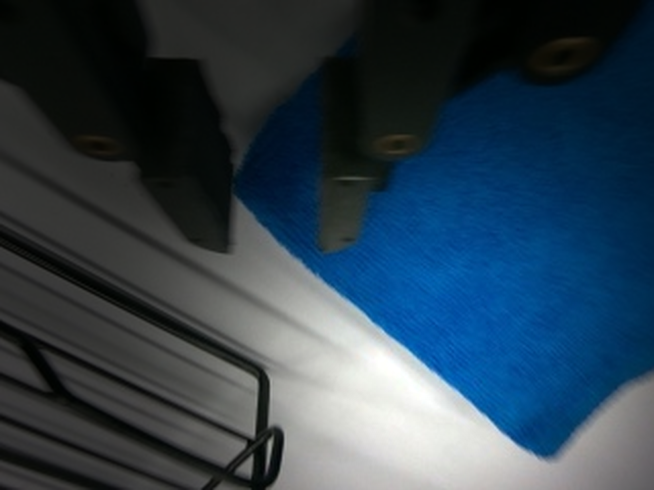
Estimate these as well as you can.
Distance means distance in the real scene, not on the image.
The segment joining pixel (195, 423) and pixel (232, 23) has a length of 15.6 centimeters.
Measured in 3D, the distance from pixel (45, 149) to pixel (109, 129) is 8.3 centimeters.
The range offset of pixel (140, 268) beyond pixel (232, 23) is 3.5 centimeters.
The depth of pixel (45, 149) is 12.6 centimeters.
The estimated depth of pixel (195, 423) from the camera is 18.7 centimeters.
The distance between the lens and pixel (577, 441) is 20.6 centimeters.
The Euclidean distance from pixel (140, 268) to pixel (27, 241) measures 3.6 centimeters.
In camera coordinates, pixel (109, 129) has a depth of 6.2 centimeters.
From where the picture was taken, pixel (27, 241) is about 14.1 centimeters away.
